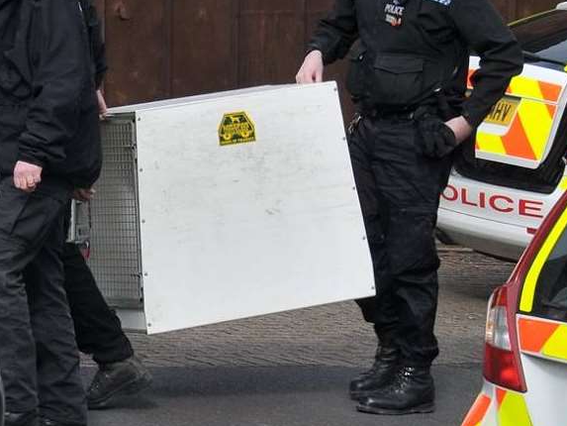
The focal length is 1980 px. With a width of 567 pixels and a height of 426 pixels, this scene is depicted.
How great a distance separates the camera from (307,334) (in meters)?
10.1

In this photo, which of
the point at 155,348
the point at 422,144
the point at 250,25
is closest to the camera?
the point at 422,144

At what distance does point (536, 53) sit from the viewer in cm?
1059

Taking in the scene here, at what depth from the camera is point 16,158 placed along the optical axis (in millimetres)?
6887

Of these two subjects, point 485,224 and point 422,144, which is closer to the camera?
point 422,144

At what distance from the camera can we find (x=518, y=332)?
501 centimetres

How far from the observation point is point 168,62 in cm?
1506

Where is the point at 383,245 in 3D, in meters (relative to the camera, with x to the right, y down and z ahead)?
(0.41, 0.13, 8.04)

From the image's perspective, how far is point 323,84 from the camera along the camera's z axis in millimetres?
7849

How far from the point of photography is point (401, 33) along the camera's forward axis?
7767 mm

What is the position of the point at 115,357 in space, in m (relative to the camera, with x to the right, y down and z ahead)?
(-0.67, 0.57, 7.88)

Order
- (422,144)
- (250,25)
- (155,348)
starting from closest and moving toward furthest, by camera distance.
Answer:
1. (422,144)
2. (155,348)
3. (250,25)

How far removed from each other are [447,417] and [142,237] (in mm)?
1486

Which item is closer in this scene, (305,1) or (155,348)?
(155,348)

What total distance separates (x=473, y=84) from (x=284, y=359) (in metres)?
2.07

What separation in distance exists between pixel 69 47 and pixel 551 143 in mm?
3965

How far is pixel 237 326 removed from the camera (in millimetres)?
10273

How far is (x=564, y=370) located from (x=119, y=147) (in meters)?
3.23

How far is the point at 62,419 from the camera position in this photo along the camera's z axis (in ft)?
23.5

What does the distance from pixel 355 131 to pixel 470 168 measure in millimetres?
2634

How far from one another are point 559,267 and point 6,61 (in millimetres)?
2615

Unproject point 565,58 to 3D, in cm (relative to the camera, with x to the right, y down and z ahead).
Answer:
(148, -81, 1036)

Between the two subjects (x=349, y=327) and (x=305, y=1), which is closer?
(x=349, y=327)
